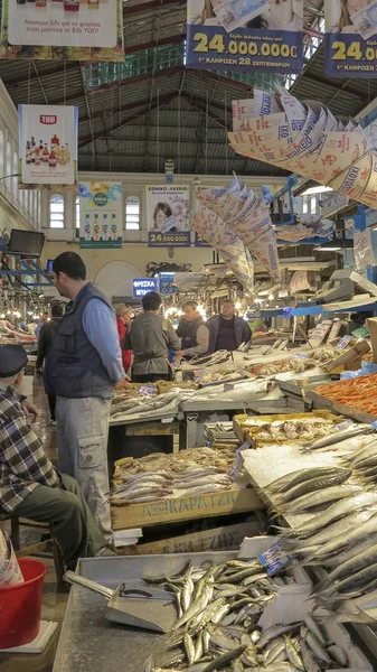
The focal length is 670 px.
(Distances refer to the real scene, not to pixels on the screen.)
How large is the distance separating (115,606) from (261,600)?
59 centimetres

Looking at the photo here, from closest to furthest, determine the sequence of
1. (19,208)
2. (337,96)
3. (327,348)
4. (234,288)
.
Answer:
(327,348)
(234,288)
(337,96)
(19,208)

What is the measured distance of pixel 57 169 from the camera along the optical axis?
13195 millimetres

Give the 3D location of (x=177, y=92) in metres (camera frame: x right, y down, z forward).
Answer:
(-0.52, -11.21, 30.86)

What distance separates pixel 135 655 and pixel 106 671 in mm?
138

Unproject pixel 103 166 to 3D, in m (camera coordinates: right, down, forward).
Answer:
(-4.53, -9.04, 35.72)

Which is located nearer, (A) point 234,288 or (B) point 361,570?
(B) point 361,570

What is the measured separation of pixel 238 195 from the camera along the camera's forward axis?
377 inches

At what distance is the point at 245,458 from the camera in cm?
400

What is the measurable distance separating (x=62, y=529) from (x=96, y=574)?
1038mm

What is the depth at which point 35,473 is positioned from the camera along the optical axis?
3971mm

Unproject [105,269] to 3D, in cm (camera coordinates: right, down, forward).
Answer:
(-454, -365, 3672)

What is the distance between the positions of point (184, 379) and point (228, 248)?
246 cm

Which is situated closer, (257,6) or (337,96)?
(257,6)

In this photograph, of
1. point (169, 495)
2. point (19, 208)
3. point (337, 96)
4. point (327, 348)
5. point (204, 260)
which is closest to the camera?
point (169, 495)

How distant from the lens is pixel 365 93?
2125 cm

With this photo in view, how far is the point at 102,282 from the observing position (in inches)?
1441

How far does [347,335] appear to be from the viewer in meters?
7.31

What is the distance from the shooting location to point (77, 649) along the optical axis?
2547 mm

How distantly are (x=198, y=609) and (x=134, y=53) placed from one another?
886 inches

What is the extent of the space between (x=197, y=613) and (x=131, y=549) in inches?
51.9

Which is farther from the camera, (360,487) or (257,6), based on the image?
(257,6)

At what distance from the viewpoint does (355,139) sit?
6.24 m
